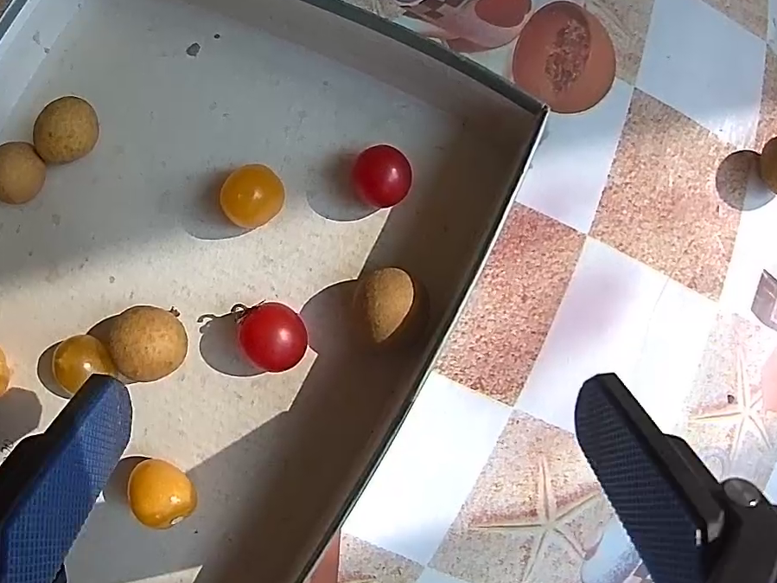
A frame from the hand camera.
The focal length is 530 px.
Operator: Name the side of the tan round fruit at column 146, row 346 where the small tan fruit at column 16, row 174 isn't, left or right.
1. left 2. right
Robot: 2
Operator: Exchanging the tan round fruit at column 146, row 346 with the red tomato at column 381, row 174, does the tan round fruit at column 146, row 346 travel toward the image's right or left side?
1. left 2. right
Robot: 2
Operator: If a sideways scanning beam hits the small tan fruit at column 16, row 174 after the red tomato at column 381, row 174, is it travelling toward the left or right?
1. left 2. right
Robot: 1
